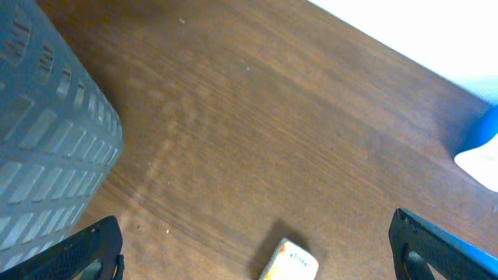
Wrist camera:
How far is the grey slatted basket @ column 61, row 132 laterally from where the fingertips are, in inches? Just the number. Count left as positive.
5.3
